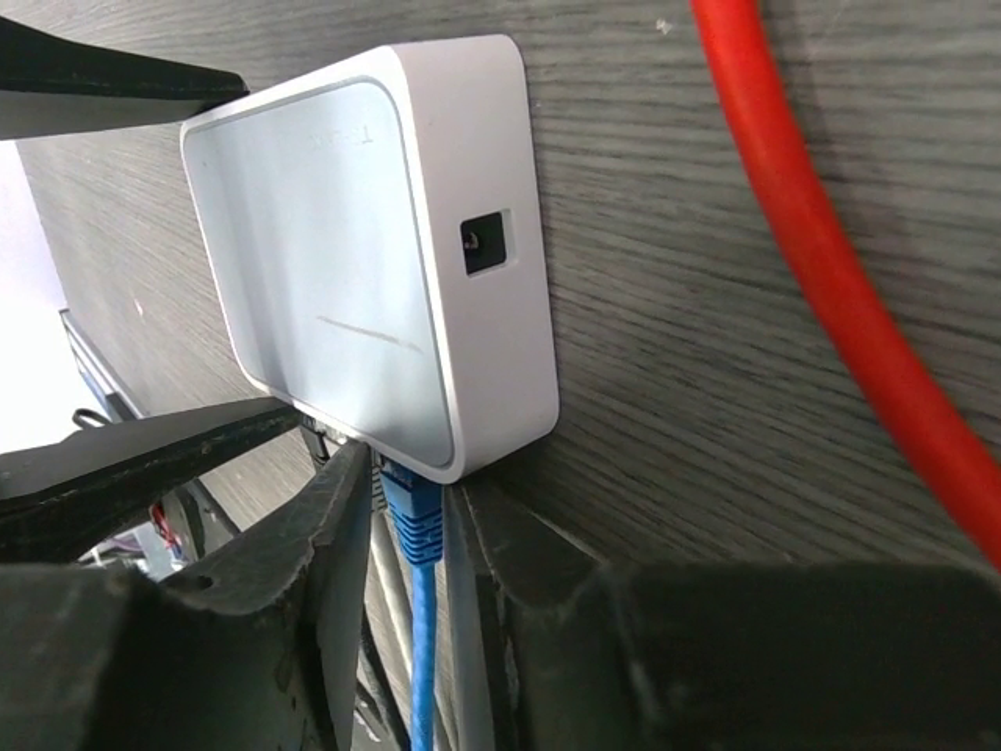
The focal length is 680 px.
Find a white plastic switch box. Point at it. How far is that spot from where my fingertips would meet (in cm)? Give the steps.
Where the fingertips would meet: at (402, 454), depth ≈ 14.9 cm
White plastic switch box: at (365, 176), depth ≈ 10.3 cm
Forward = object depth - fingertip depth = 10.3 - 14.9 = -4.6 cm
Right of the fingertips ≈ -0.5 cm
Down from the fingertips ≈ -4.8 cm
Distance = √(forward² + right² + down²) = √((-4.6)² + (-0.5)² + (-4.8)²) = 6.7 cm
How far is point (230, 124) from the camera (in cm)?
13.8
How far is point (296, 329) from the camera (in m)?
0.146
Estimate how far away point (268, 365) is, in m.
0.168
